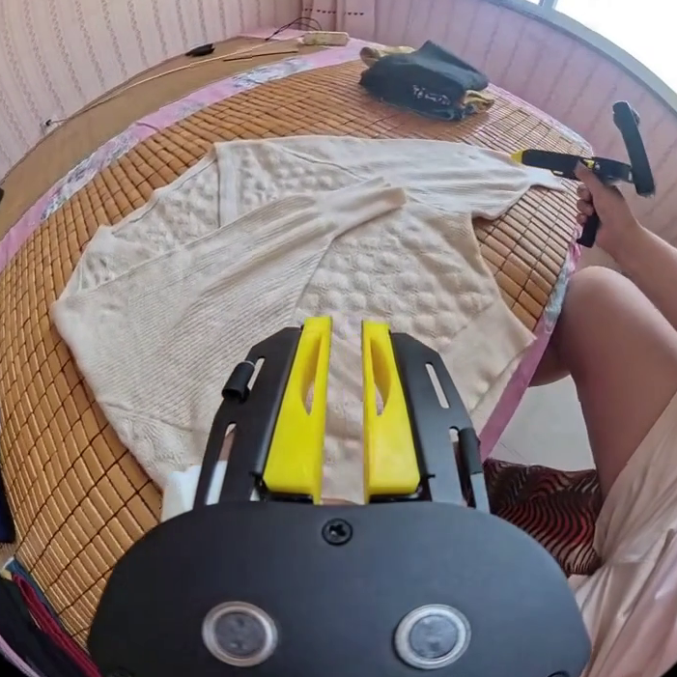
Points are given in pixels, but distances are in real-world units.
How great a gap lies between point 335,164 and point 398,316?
27.8cm

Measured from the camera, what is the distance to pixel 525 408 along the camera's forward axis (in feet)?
3.06

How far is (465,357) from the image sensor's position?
279 millimetres

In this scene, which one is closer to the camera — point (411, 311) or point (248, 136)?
point (411, 311)

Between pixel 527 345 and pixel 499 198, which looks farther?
pixel 499 198

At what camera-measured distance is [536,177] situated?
0.42 meters

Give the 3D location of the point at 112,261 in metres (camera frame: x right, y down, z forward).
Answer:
(-0.347, -0.110, 0.322)

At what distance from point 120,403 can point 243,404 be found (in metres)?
0.28

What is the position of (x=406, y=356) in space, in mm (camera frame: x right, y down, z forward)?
(25, 7, 98)

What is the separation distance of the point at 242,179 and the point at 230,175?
0.03 metres

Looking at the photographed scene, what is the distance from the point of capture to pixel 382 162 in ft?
1.27

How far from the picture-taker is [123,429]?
241 mm

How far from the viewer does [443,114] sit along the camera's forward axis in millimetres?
461

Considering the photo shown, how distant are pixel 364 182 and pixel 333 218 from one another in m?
0.09

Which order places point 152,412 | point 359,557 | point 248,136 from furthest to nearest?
1. point 248,136
2. point 152,412
3. point 359,557

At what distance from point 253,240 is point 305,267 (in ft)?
0.28

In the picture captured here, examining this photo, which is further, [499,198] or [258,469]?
[499,198]

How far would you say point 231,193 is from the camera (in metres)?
0.37

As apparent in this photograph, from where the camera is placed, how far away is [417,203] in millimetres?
350

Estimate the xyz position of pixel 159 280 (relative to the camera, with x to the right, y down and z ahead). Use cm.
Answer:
(-23.7, -7.3, 31.2)

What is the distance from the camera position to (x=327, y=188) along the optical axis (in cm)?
36.3

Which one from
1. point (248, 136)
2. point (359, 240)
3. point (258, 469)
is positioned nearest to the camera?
point (258, 469)

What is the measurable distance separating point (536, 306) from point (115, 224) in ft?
2.24
